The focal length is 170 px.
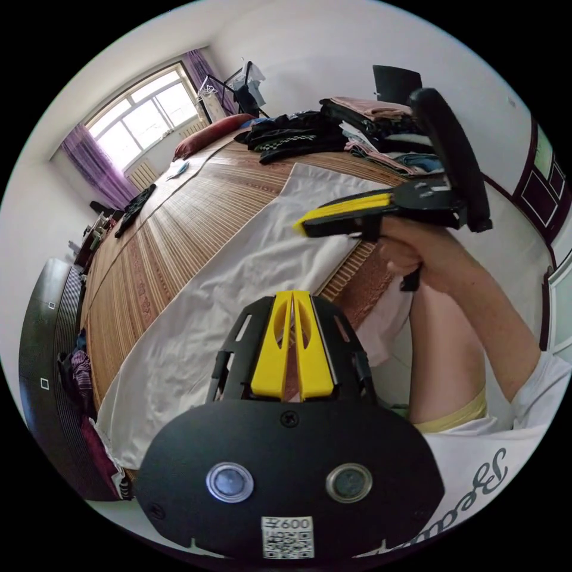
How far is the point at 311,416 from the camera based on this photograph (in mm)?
47

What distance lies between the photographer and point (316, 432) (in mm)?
42

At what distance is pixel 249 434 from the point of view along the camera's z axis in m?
0.041

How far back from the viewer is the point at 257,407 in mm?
49

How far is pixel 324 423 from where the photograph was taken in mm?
44

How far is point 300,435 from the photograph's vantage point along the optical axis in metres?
0.041

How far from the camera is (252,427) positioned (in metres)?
0.043
